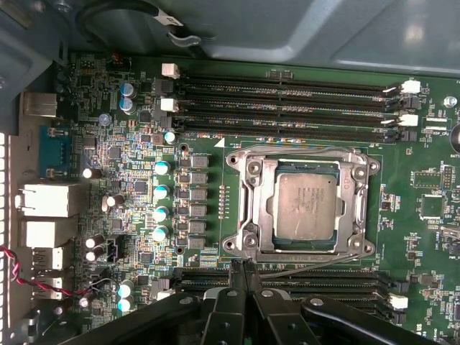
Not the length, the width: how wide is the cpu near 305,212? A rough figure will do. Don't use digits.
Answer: four centimetres
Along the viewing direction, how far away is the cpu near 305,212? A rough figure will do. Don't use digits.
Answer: eighteen centimetres
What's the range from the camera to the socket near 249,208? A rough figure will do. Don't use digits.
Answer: eighteen centimetres
